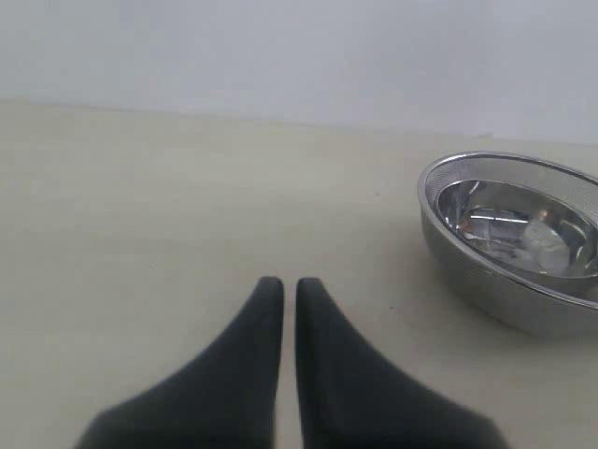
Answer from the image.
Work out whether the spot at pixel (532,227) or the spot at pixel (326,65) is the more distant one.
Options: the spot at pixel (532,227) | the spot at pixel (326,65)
the spot at pixel (326,65)
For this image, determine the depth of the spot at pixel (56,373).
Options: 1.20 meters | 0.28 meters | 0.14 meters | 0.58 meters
0.28 meters
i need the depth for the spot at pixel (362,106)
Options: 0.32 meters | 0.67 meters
0.67 meters
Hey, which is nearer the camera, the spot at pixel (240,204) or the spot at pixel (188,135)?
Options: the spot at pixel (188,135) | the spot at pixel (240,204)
the spot at pixel (240,204)
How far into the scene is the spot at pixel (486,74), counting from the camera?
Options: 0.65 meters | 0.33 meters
0.65 meters
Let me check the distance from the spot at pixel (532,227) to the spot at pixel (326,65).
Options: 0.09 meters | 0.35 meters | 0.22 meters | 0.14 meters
0.35 meters
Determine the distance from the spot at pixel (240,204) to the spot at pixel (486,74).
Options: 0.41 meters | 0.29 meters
0.41 meters
